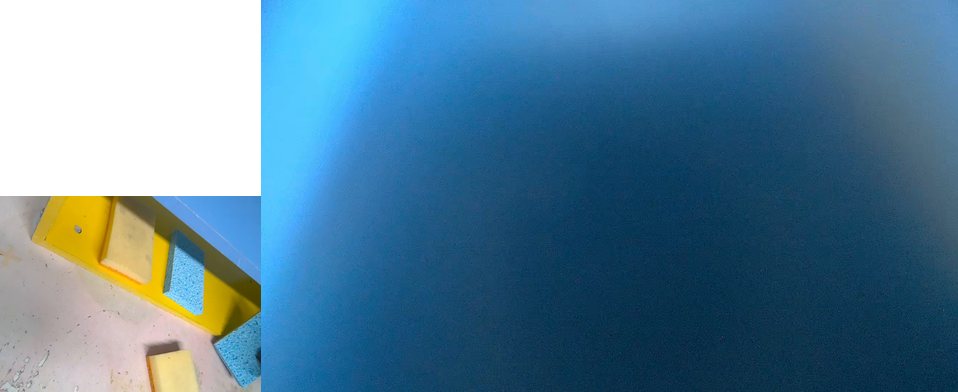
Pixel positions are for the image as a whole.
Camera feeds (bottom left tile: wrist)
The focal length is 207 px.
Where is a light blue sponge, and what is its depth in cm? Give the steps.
Position in the image: (184, 274)
Opposite edges: (182, 307), (185, 235)
Size in the image = √((185 - 182)² + (307 - 235)²) = 72 px
True size ≈ 11.9 cm
Depth = focal length × true size / size in the image = 207 × 11.9 / 72 = 34.2 cm
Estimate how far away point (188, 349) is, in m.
0.300
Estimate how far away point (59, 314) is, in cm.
23.0
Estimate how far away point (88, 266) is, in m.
0.259
